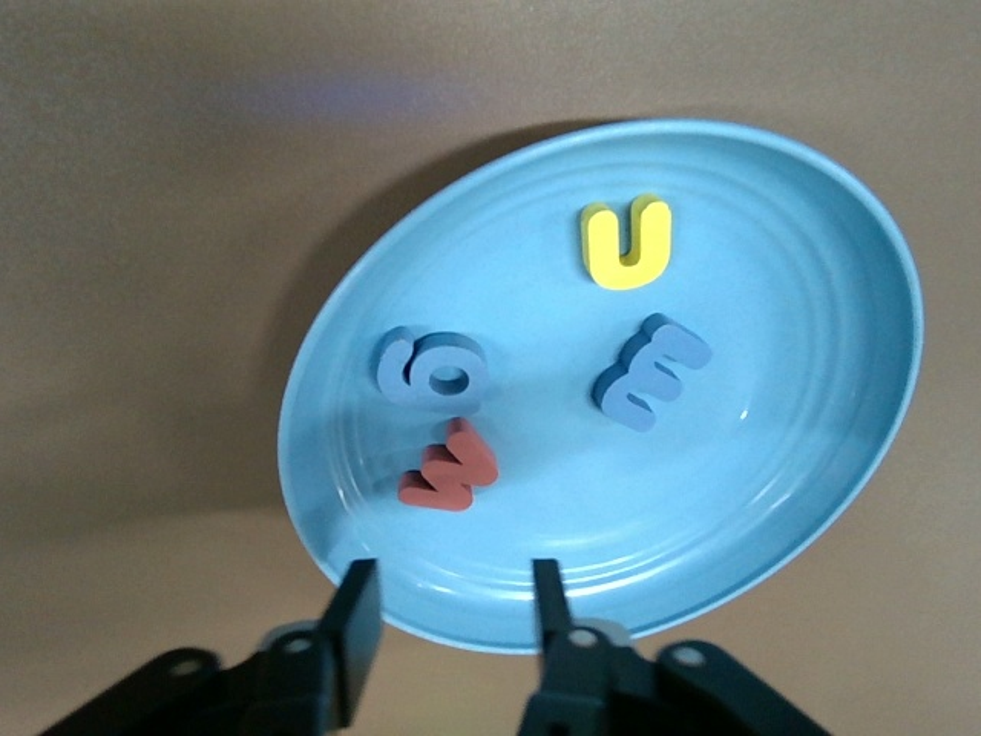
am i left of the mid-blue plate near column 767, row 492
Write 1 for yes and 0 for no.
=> 1
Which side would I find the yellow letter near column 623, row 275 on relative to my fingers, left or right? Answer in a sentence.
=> The side of the gripper that the yellow letter near column 623, row 275 is on is the right.
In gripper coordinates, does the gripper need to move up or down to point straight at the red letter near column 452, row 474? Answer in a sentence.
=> In the end effector's frame, pointing straight at the red letter near column 452, row 474 requires the gripper to move up.
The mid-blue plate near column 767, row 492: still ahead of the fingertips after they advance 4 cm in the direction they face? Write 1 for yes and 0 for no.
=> 1
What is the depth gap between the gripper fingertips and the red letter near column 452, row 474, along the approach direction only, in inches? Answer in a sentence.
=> The remaining forward travel before the fingers are even with the red letter near column 452, row 474 is 1.3 in.
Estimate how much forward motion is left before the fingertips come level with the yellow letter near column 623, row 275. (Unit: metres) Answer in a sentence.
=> To be level with the yellow letter near column 623, row 275, the gripper must still advance 0.009 m.
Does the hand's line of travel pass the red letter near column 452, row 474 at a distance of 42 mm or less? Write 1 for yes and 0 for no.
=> 1
